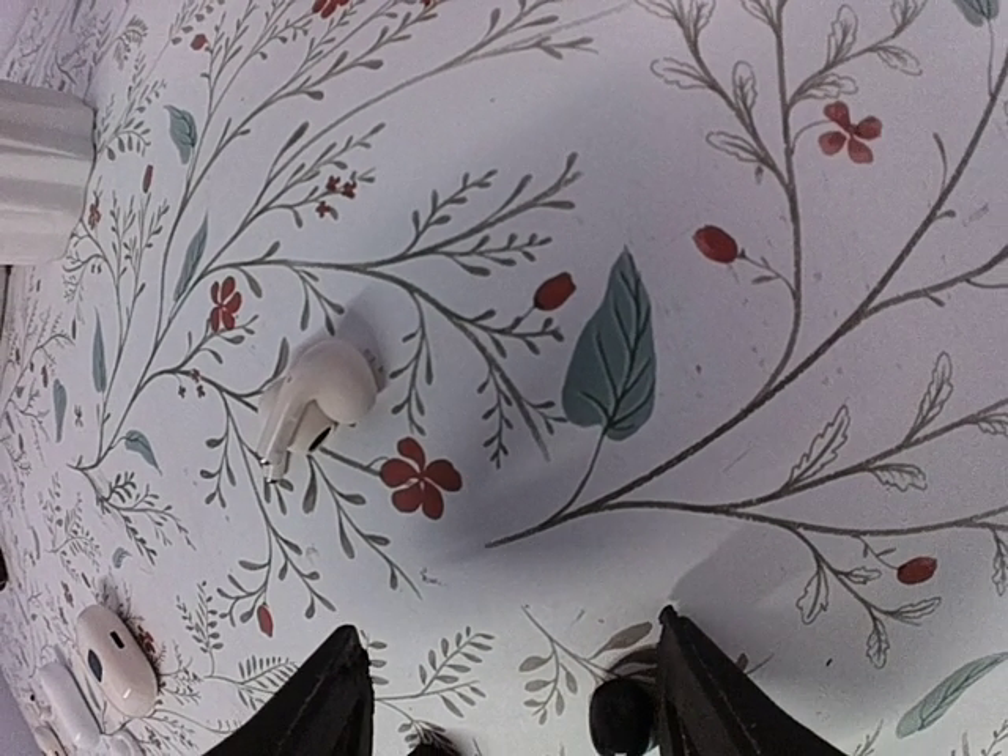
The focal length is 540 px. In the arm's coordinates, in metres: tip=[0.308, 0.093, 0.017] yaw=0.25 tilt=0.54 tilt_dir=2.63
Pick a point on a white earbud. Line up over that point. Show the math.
White earbud: at (326, 389)
Going straight down, the gripper lands at: (537, 619)
Gap right in the picture: about -0.040 m
Gap up in the picture: about 0.048 m
Picture right, in the arm's axes = (cos(yaw), sin(yaw)) = (cos(0.25), sin(0.25)) = (0.969, 0.247)
Picture up, in the arm's axes = (-sin(yaw), cos(yaw)) = (-0.247, 0.969)
Move = gap right * picture right + gap up * picture up = -0.040 * (0.969, 0.247) + 0.048 * (-0.247, 0.969) = (-0.051, 0.037) m
Goal = tip + move = (0.308, 0.093) + (-0.051, 0.037) = (0.257, 0.130) m
Distance to move = sqrt((-0.051)^2 + 0.037^2) = 0.063 m
Lined up to begin with (within 0.02 m)? 0.063 >= 0.02, so no
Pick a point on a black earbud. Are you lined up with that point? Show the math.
Black earbud: at (621, 712)
Going straight down, the gripper lands at: (537, 619)
Gap right in the picture: about 0.021 m
Gap up in the picture: about -0.017 m
Picture right, in the arm's axes = (cos(yaw), sin(yaw)) = (cos(0.25), sin(0.25)) = (0.969, 0.247)
Picture up, in the arm's axes = (-sin(yaw), cos(yaw)) = (-0.247, 0.969)
Move = gap right * picture right + gap up * picture up = 0.021 * (0.969, 0.247) + (-0.017) * (-0.247, 0.969) = (0.025, -0.011) m
Goal = tip + move = (0.308, 0.093) + (0.025, -0.011) = (0.333, 0.082) m
Distance to move = sqrt(0.025^2 + (-0.011)^2) = 0.027 m
Lined up (within 0.02 m)? 0.027 >= 0.02, so no
